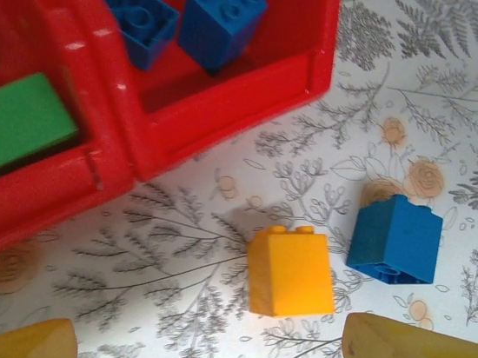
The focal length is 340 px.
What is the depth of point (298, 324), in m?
0.187
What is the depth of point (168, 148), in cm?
15.3
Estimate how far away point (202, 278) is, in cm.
18.1
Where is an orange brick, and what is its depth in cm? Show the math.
Location: (289, 271)
Edges: (286, 230), (292, 316)
Apparent size = sqrt((292 - 286)^2 + (316 - 230)^2) = 86 px
Real size: about 4.0 cm
Distance = focal length * real size / apparent size = 340 * 4.0 / 86 = 15.8 cm
